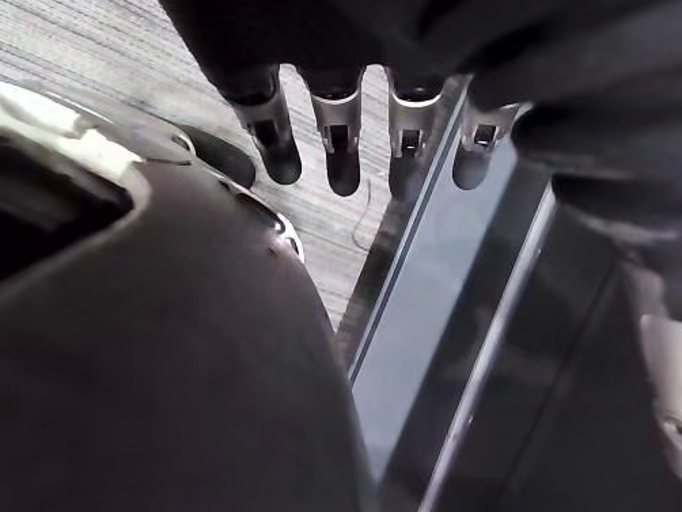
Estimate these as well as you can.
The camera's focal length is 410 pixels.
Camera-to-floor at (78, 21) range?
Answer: ~523 mm
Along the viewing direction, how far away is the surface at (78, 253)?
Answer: ~86 mm
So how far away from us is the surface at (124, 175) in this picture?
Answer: ~156 mm
